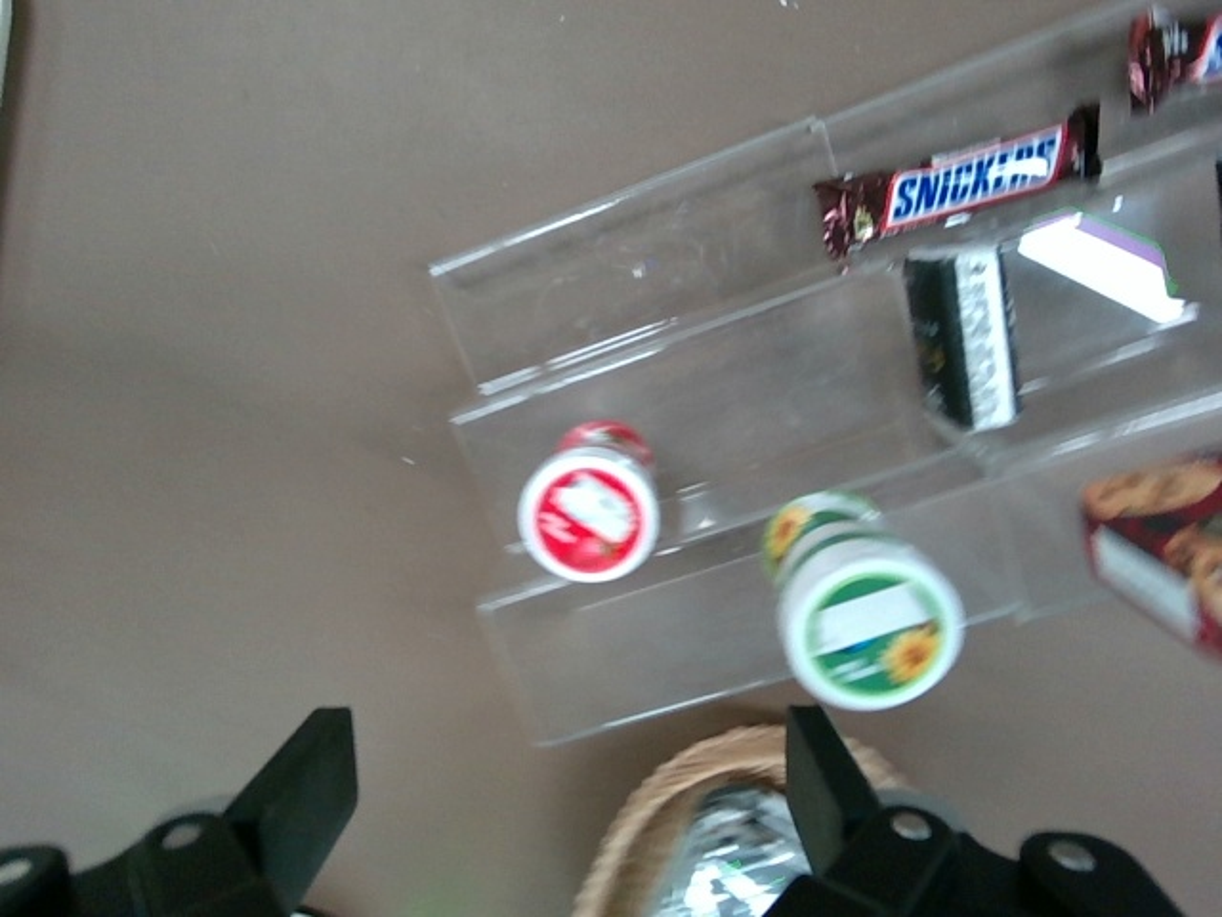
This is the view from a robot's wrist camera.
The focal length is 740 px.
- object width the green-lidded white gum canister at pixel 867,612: 6 cm
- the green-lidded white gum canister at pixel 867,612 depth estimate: 23 cm
